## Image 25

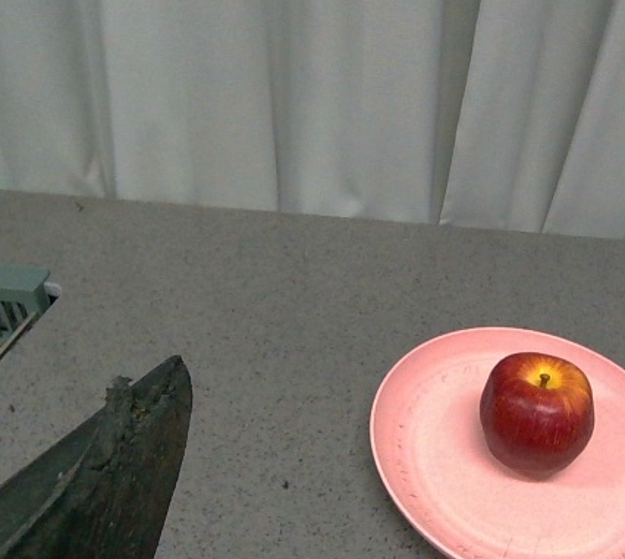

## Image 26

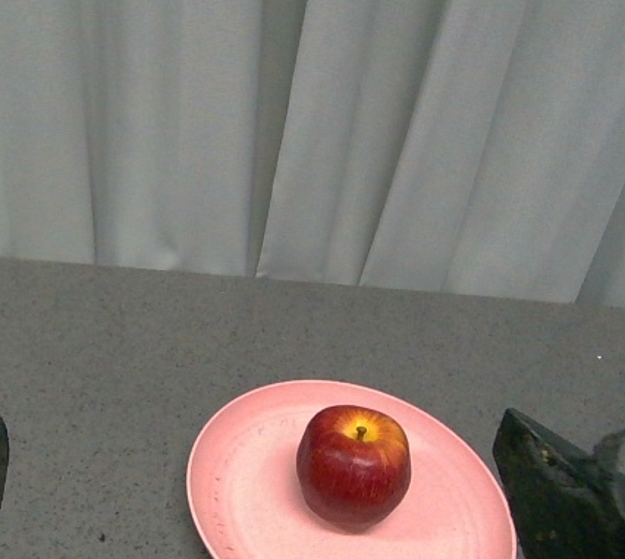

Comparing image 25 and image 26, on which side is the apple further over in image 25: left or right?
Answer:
Right.
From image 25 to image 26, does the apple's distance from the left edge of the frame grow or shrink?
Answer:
Shrink.
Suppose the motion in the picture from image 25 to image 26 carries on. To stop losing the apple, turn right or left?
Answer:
Left.
